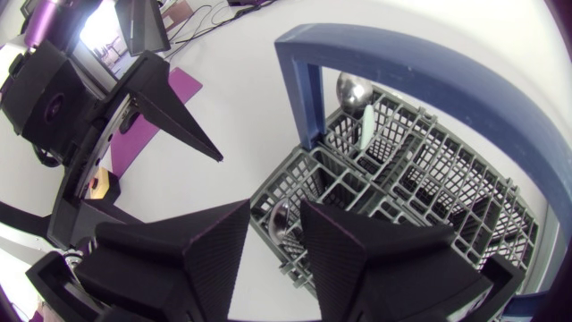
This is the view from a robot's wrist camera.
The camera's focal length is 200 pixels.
Where along the depth axis is the shiny utensil at <279, 223>, counting from the camera? (in cm) No need to be exact.
11cm

Can you measure the shiny utensil at <279, 223> to pixel <397, 280>? (in cm) No need to be exact.
9cm

Tell me how far into the scene the pale green utensil at <368, 125> sits, measured from the camera. (in cm) No need to be exact.
11cm

